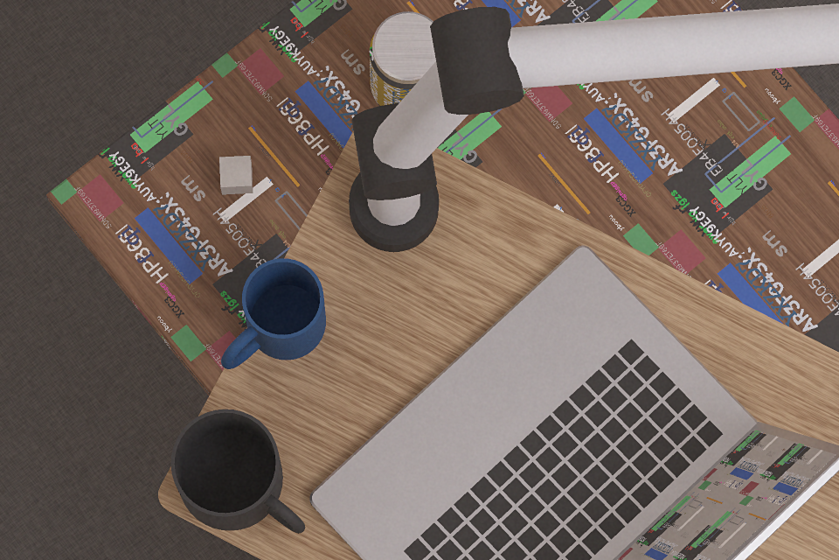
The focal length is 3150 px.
the mug at (280,313) range from camera:
8.8 ft
the cube at (236,175) distance to camera:
8.8 ft
sensor-to-point at (211,417) distance:
8.5 ft
the laptop at (573,445) distance to camera:
8.7 ft
closest to lens, the point at (838,454) or the point at (54,11):
the point at (838,454)
distance the laptop at (573,445) to the point at (211,417):
1.0 ft
the point at (11,556) camera depth:
11.2 ft
